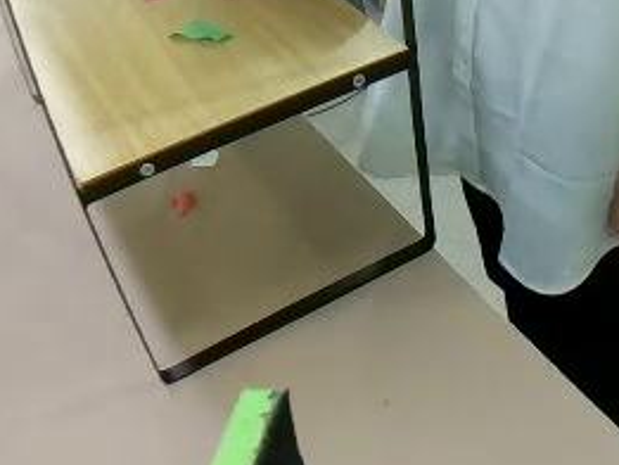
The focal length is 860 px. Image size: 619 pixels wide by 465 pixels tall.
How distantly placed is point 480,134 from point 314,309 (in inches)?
9.67

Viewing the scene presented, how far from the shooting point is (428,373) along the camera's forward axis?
1.693 feet

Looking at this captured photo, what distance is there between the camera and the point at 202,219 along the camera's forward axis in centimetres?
65.7

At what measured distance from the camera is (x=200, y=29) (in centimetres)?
53.7

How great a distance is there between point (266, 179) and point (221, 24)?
0.173m

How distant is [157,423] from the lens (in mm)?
521

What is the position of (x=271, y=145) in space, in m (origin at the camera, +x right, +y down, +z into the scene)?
(-0.033, -0.071, 0.715)

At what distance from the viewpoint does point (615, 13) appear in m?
0.541

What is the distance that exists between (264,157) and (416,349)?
0.796 ft

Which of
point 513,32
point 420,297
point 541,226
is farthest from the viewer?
point 541,226

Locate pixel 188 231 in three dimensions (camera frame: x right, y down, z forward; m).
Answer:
(-0.092, 0.000, 0.648)

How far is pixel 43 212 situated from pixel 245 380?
26.2 centimetres

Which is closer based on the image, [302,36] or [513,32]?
[302,36]

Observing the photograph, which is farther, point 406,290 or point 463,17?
point 463,17

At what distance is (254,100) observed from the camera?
0.469 meters

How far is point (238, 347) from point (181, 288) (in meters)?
0.076

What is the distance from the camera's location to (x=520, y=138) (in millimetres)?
665

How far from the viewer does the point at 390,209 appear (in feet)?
2.073

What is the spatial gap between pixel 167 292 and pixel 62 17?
0.208 m

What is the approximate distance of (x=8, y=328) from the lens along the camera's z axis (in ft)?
1.972

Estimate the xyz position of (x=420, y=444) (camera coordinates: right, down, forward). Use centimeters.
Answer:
(6.1, 12.2, 47.8)

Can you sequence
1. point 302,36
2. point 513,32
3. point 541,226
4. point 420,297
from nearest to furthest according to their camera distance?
point 302,36
point 420,297
point 513,32
point 541,226

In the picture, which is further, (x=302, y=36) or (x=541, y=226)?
(x=541, y=226)
